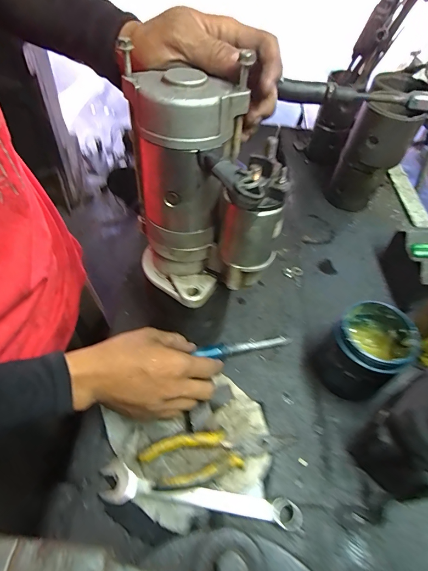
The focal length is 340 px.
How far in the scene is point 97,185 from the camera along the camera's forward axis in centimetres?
211.8

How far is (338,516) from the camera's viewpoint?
0.363 m

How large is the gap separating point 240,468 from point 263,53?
39.9 cm

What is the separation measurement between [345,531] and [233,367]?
21.3cm

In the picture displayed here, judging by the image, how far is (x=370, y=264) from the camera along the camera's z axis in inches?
23.85

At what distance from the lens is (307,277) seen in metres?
0.578

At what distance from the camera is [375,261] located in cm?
61.1

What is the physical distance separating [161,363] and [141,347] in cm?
2.6

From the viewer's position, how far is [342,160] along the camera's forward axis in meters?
0.641

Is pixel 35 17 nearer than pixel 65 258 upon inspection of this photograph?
Yes

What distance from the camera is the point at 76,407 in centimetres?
31.9

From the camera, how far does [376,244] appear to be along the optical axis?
2.104 ft

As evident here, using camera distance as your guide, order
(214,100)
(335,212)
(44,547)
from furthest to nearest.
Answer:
(335,212), (214,100), (44,547)

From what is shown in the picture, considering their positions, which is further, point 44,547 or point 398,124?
point 398,124

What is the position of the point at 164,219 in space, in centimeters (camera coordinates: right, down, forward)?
(-4.8, -6.4, 32.9)

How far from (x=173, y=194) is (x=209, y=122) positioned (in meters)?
0.068

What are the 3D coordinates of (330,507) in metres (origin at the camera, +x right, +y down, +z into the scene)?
(0.126, 0.241, 0.368)

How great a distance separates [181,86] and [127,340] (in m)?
0.232

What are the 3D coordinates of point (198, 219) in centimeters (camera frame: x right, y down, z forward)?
(-1.5, -6.4, 32.8)

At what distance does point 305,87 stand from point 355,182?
232mm

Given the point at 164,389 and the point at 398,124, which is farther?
the point at 398,124

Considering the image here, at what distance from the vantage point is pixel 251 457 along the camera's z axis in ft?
1.262

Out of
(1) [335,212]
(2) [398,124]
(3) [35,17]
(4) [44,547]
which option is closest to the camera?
(4) [44,547]
